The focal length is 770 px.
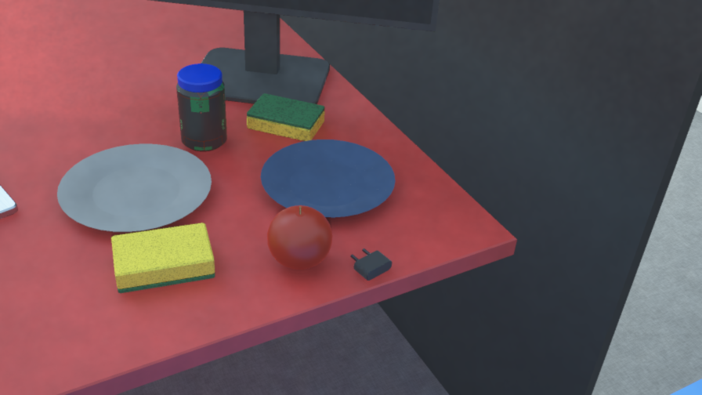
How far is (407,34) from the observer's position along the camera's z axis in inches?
62.51

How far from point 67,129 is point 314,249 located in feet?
1.614

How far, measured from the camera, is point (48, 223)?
3.234ft

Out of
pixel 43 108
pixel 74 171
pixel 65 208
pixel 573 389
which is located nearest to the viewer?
pixel 65 208

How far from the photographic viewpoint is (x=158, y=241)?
0.923 meters

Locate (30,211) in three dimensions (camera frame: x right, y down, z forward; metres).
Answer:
(-0.415, 0.018, 1.004)

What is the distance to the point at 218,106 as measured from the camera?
3.608ft

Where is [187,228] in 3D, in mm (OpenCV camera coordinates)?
(-200, 38, 946)

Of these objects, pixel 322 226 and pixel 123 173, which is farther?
pixel 123 173

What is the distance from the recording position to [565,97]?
121.8cm

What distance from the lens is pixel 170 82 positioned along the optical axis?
1295 mm

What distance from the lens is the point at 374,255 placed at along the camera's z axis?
3.104ft

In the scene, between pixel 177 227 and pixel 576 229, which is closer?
pixel 177 227

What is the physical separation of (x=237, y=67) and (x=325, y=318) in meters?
0.581

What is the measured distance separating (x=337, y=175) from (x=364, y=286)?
225 millimetres

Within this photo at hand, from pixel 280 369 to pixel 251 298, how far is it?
1.008 meters

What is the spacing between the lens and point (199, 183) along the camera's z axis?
105.2cm
